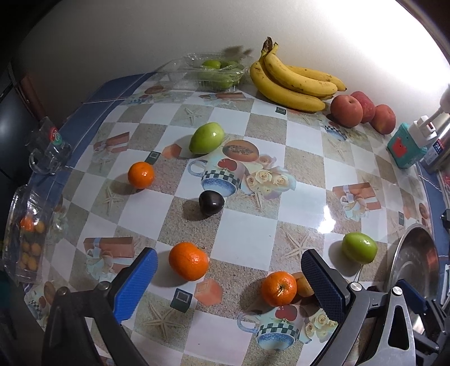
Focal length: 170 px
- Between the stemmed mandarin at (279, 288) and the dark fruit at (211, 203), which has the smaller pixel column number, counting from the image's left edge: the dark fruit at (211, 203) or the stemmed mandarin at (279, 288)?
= the dark fruit
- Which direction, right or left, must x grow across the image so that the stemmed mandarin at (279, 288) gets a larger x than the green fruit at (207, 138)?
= right
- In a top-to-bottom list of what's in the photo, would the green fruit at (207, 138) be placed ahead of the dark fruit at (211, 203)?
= yes
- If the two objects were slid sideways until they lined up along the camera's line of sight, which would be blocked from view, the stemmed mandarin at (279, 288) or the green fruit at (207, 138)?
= the green fruit
